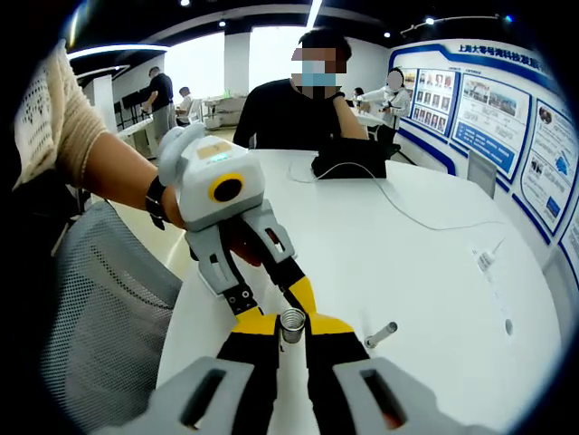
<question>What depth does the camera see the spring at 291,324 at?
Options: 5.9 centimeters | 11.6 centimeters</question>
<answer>11.6 centimeters</answer>
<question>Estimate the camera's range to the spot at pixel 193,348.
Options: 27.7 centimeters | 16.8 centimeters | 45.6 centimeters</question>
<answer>16.8 centimeters</answer>
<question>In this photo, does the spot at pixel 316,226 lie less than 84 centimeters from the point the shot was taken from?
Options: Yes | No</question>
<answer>Yes</answer>
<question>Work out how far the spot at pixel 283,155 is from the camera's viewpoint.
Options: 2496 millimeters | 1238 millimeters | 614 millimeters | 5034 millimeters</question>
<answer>614 millimeters</answer>
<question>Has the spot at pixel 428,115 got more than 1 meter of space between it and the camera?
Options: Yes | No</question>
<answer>Yes</answer>
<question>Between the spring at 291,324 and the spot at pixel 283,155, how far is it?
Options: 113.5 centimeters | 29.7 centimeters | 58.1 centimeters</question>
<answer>58.1 centimeters</answer>
